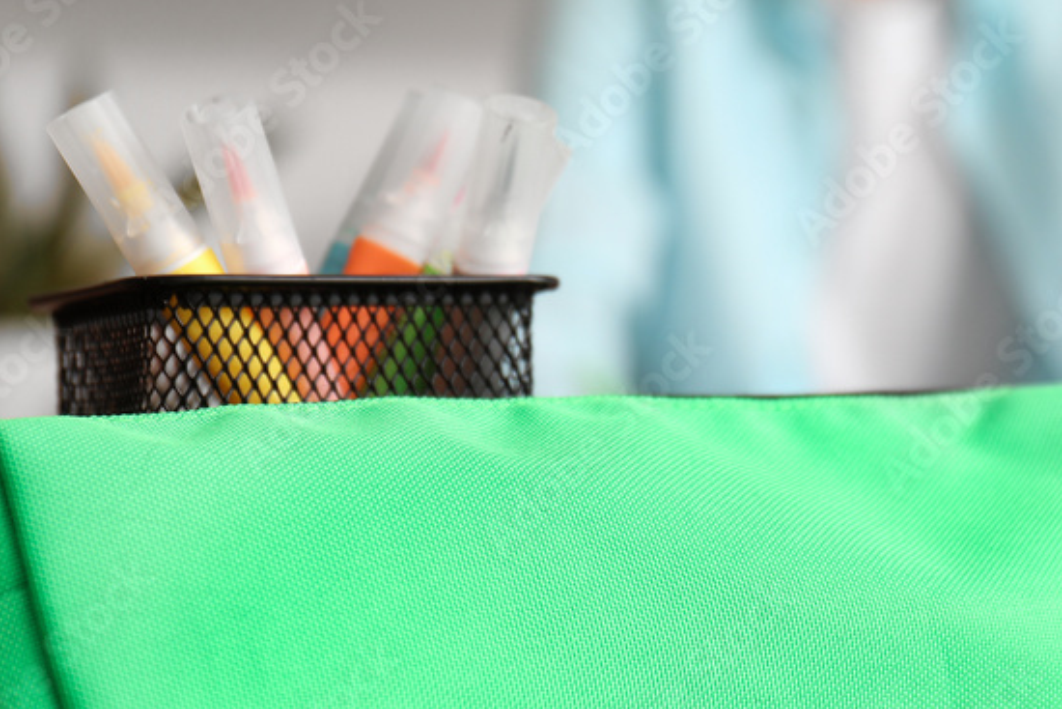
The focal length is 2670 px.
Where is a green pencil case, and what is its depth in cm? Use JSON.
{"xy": [564, 617], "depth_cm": 47.2}
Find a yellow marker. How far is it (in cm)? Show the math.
Position in the image: (167, 248)
Opposite edges: (74, 109), (271, 402)
Apparent size = √((271 - 74)² + (402 - 109)²) = 353 px
Physical size ≈ 6.8 cm
Distance = focal length × physical size / apparent size = 2670 × 6.8 / 353 = 51.4 cm
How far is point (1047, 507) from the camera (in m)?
0.513
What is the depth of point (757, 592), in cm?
48.0
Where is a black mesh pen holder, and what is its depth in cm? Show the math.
Position in the image: (292, 339)
Opposite edges: (60, 346), (531, 331)
Apparent size = √((531 - 60)² + (346 - 331)²) = 471 px
Physical size ≈ 9.1 cm
Distance = focal length × physical size / apparent size = 2670 × 9.1 / 471 = 51.6 cm
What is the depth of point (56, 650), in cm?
44.9
